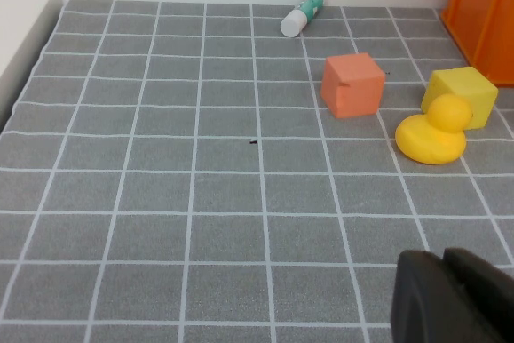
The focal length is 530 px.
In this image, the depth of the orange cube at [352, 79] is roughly 0.408 metres.
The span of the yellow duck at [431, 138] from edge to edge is 0.038 metres.
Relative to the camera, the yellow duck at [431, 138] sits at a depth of 0.382 metres.
